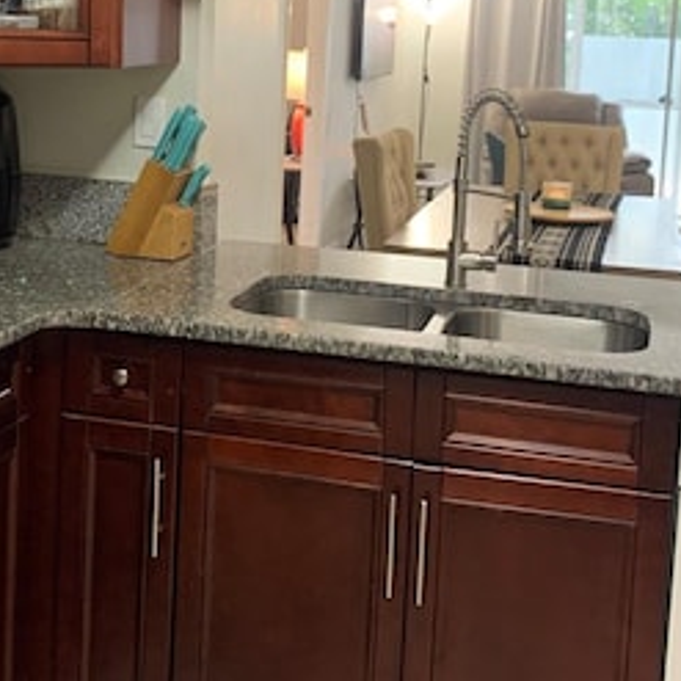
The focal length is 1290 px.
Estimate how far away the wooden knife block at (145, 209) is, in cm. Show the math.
Edge pixels: (151, 158), (151, 259)
True span ≈ 21.7 cm
Span in pixels = 259 - 158 = 101 px
Distance from the camera = focal length * true span / span in pixels = 1290 * 21.7 / 101 = 277.2 cm
